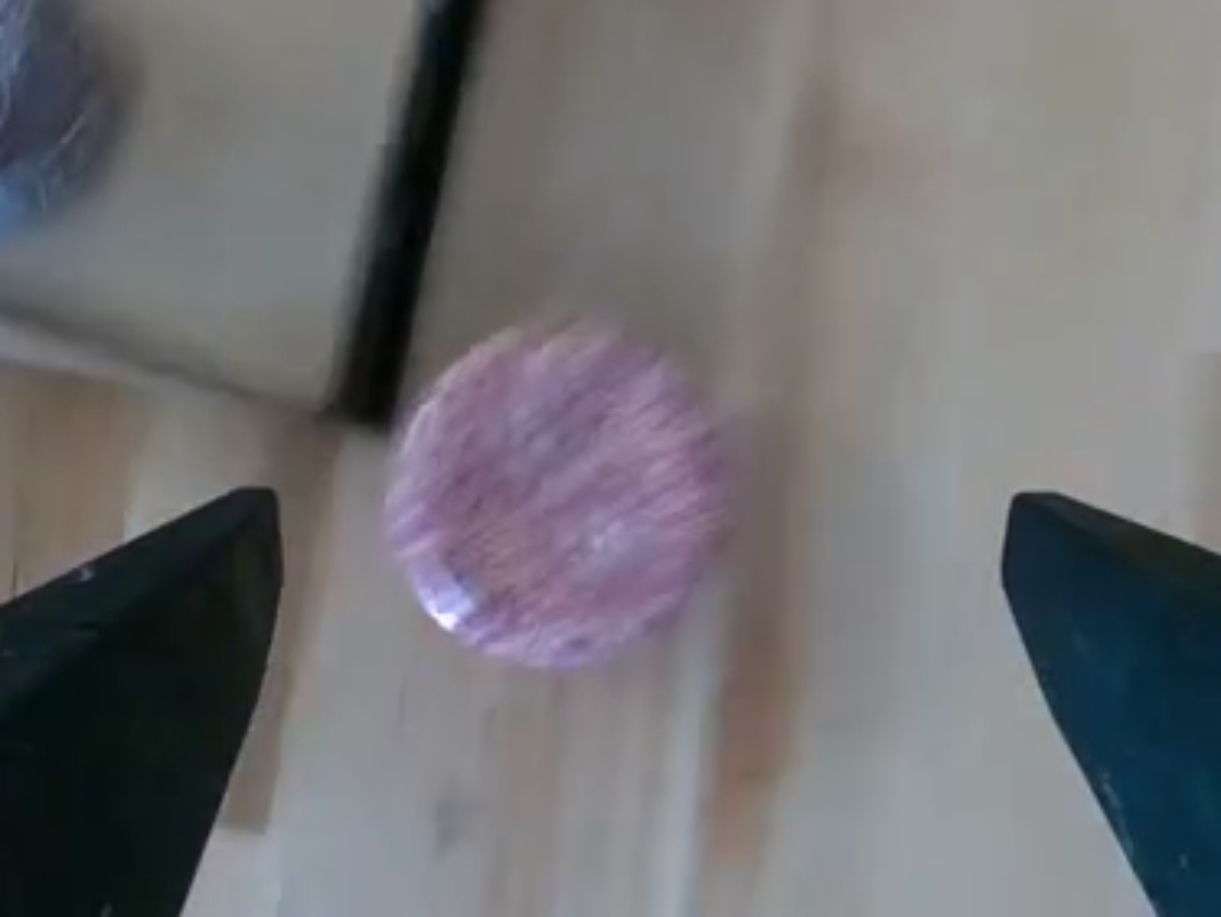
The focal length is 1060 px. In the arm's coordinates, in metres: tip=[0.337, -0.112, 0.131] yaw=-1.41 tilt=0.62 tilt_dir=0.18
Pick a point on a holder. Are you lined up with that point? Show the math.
Holder: pixel (559, 487)
Spot straight below the gripper: (614, 608)
Offset right in the picture ≈ -0.010 m
Offset up in the picture ≈ 0.022 m
Picture right, in the arm's axes = (cos(yaw), sin(yaw)) = (cos(-1.41), sin(-1.41)) = (0.160, -0.987)
Picture up, in the arm's axes = (-sin(yaw), cos(yaw)) = (0.987, 0.160)
Move = offset right · picture right + offset up · picture up = -0.010 · (0.160, -0.987) + 0.022 · (0.987, 0.160) = (0.020, 0.013) m
New position = tip + move = (0.337, -0.112) + (0.020, 0.013) = (0.357, -0.099) m
Length of the move = √(0.020² + 0.013²) = 0.024 m
Lined up (within 0.02 m)? 0.024 ≥ 0.02, so no
